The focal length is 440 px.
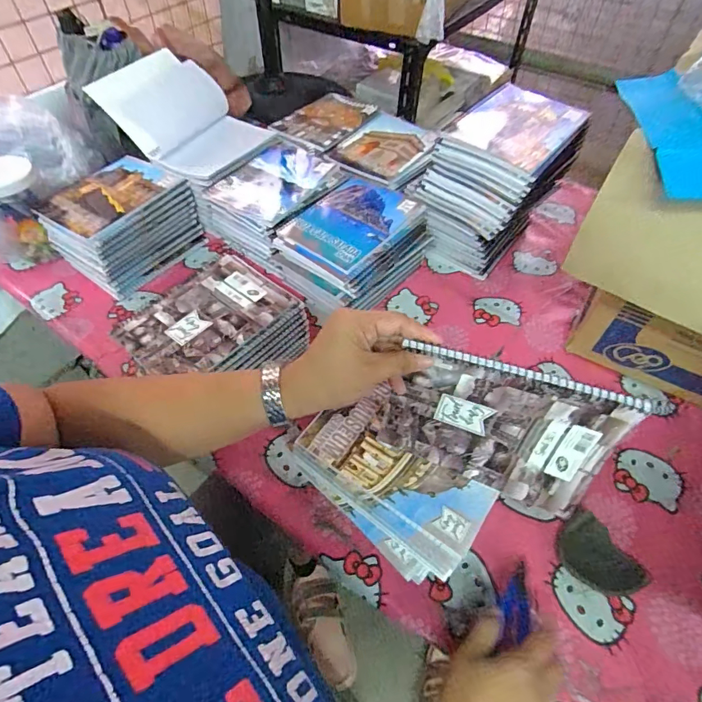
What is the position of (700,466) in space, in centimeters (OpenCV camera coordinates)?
(45.1, 14.9, 57.0)

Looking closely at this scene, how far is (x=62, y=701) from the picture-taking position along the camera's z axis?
16.5 cm

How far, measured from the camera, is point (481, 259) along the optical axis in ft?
2.499

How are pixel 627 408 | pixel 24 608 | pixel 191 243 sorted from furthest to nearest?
pixel 191 243 → pixel 627 408 → pixel 24 608

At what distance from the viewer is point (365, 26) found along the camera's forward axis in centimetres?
104.7

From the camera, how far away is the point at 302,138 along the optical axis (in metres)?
0.861

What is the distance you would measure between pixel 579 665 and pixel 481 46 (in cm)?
195.3

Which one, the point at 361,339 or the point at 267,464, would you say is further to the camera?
the point at 267,464

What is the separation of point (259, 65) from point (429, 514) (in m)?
1.386

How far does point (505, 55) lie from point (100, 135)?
5.011ft

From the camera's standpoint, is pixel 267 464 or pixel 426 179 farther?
pixel 426 179

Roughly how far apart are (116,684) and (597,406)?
35.4cm

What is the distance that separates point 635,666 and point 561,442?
10.18 inches

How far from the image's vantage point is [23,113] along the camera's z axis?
788 millimetres

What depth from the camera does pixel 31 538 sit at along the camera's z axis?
20.2cm

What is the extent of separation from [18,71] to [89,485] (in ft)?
3.256

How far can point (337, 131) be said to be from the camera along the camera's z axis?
86.9cm

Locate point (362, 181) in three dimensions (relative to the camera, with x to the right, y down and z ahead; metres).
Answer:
(0.020, -0.293, 0.764)

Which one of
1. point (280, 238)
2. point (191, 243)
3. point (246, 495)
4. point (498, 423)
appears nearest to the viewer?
point (498, 423)

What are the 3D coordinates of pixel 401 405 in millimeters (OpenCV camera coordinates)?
(49, 54, 433)

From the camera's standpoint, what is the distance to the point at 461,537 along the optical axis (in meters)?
0.413

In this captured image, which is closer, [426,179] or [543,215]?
[426,179]

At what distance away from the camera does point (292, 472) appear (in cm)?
56.8
